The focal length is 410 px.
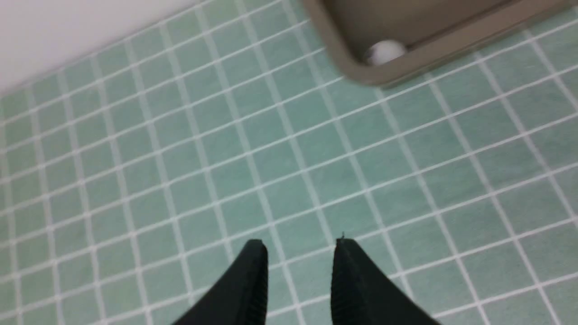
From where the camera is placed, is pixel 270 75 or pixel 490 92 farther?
pixel 270 75

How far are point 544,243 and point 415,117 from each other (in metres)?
0.173

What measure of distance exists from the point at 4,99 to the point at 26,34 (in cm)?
14.6

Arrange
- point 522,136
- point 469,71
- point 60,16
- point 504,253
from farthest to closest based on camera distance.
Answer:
point 60,16 > point 469,71 > point 522,136 > point 504,253

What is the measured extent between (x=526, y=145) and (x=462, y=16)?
174 mm

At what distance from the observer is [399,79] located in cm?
42.4

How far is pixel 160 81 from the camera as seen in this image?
556 mm

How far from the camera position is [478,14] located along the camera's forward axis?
0.475 meters

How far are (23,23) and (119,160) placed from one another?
20.8cm

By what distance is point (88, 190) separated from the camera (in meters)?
0.512

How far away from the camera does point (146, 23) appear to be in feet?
1.770

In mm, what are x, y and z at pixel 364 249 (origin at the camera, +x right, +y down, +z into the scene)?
(73, 81, 403)

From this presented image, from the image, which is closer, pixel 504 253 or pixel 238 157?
pixel 504 253

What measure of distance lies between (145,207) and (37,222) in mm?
148

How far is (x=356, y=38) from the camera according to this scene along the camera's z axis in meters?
0.498

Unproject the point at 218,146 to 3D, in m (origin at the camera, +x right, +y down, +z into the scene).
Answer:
(-0.088, -0.026, 0.494)

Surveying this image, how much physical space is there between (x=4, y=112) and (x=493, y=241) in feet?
2.198

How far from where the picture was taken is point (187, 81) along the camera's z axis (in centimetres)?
54.6

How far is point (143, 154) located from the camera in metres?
0.515

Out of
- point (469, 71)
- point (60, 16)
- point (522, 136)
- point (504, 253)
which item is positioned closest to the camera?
point (504, 253)

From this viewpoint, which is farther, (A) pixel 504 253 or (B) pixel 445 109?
(B) pixel 445 109

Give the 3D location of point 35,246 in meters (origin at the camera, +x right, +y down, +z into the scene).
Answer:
(-0.309, 0.095, 0.496)

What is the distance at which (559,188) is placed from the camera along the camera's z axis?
38.4 cm
